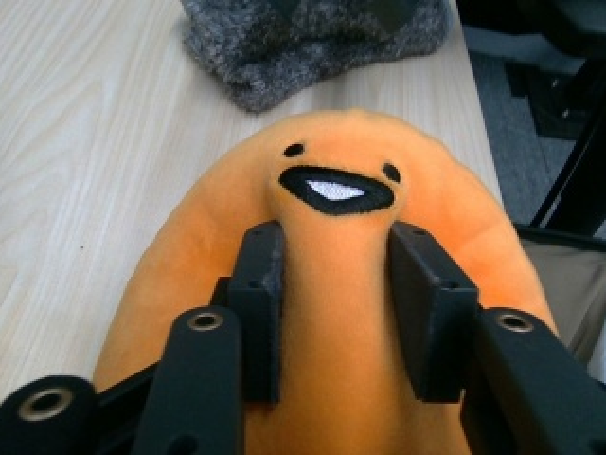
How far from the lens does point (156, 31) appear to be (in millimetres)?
279

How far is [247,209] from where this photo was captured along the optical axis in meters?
0.107

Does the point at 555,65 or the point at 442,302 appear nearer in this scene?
the point at 442,302

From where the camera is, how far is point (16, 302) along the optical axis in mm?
172

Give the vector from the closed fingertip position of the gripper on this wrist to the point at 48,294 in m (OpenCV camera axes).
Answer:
(-0.118, 0.022, 0.062)

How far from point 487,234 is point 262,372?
0.232 feet

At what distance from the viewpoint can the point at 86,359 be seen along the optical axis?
0.532 feet

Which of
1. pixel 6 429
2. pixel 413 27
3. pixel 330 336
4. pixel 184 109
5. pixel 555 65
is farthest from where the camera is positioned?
pixel 555 65

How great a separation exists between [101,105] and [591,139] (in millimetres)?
440

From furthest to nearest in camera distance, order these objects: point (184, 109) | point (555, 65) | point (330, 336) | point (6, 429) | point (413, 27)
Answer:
point (555, 65), point (413, 27), point (184, 109), point (330, 336), point (6, 429)

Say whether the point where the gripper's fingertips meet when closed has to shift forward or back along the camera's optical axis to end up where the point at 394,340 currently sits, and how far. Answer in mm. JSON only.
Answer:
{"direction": "back", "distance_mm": 26}

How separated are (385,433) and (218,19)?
215 mm

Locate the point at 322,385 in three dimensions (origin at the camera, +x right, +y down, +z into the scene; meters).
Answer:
(0.004, 0.032, 0.084)

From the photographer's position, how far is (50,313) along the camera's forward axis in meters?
0.171

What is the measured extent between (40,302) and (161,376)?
0.149 m

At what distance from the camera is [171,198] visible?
20.6 centimetres

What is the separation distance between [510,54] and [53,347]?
1544 mm

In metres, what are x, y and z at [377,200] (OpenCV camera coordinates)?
(0.018, -0.006, 0.097)

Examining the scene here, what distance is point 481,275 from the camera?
0.342 ft

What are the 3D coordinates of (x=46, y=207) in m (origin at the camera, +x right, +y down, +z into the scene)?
(-0.126, -0.010, 0.198)

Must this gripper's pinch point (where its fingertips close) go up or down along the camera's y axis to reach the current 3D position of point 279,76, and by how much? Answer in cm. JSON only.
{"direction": "up", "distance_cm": 9.4}

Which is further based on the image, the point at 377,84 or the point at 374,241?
the point at 377,84

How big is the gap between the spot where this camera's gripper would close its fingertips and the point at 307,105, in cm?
15.7

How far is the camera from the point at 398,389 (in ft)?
0.279

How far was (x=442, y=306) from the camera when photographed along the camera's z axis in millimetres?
71

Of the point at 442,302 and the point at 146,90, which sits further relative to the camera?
the point at 146,90

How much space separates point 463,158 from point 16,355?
236 millimetres
